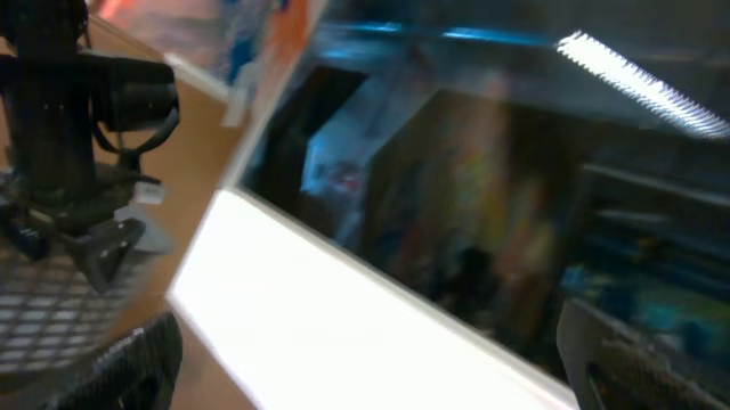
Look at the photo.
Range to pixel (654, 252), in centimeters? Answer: 210.2 cm
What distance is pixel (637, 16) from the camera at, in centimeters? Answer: 231.2 cm
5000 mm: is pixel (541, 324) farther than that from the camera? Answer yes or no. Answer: no
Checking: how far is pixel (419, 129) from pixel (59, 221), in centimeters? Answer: 264.1 cm
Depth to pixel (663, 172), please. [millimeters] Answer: 2165 mm
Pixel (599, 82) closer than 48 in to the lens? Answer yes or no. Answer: no
